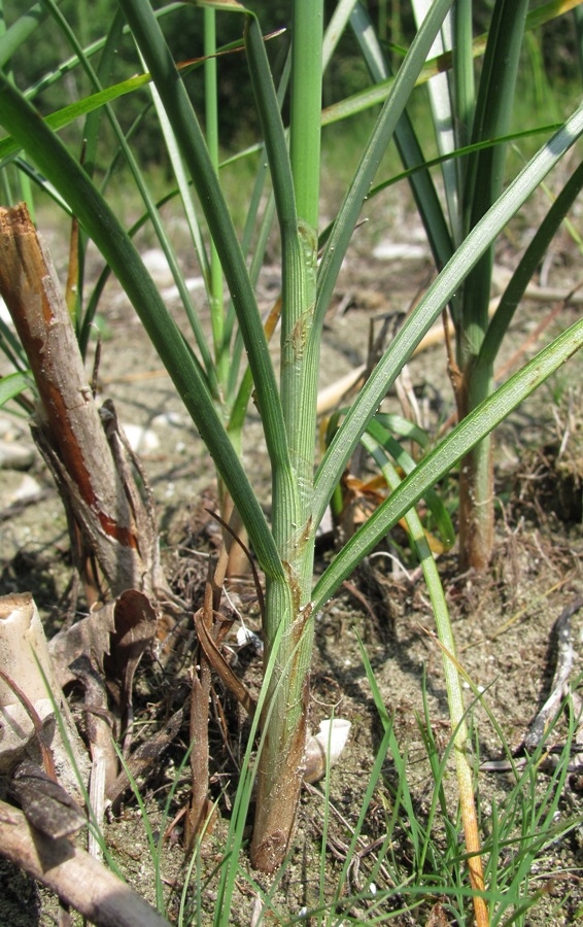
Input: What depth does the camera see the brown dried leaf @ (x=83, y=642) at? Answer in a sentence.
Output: That's 29.3 centimeters.
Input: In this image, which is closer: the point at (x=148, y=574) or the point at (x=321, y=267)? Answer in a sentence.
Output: The point at (x=321, y=267) sits closer.
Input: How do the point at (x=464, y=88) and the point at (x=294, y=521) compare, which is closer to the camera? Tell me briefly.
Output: the point at (x=294, y=521)
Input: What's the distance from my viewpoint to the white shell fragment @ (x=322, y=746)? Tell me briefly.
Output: 28.2 centimeters from the camera.
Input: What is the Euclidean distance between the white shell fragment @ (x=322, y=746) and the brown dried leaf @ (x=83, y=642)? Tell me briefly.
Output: Close to 6.2 centimeters.
